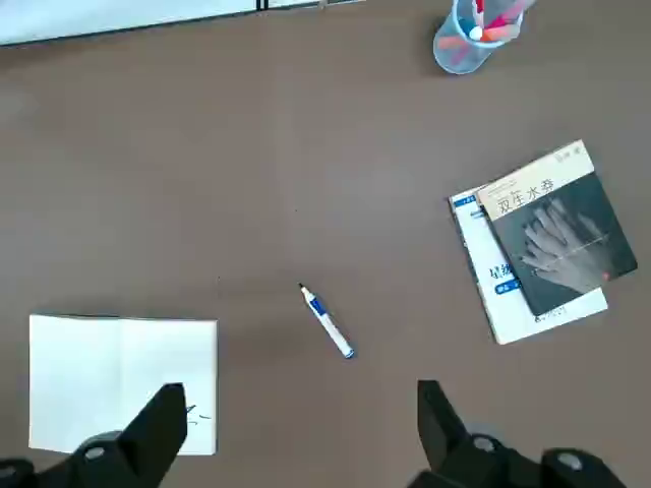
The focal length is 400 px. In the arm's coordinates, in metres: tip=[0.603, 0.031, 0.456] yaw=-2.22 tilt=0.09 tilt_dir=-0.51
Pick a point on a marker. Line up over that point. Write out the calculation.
Marker: pixel (317, 309)
Going straight down, the gripper lands at: (326, 273)
Error right in the image ≈ -0.013 m
Error up in the image ≈ -0.054 m
Image right, in the arm's axes = (cos(yaw), sin(yaw)) = (cos(-2.22), sin(-2.22)) = (-0.605, -0.797)
Image up, in the arm's axes = (-sin(yaw), cos(yaw)) = (0.797, -0.605)
Move = error right × image right + error up × image up = -0.013 × (-0.605, -0.797) + (-0.054) × (0.797, -0.605) = (-0.035, 0.043) m
Goal = tip + move = (0.603, 0.031) + (-0.035, 0.043) = (0.568, 0.074) m
Length of the move = √((-0.035)² + 0.043²) = 0.055 m
Lined up already (within 0.02 m)? 0.055 ≥ 0.02, so no
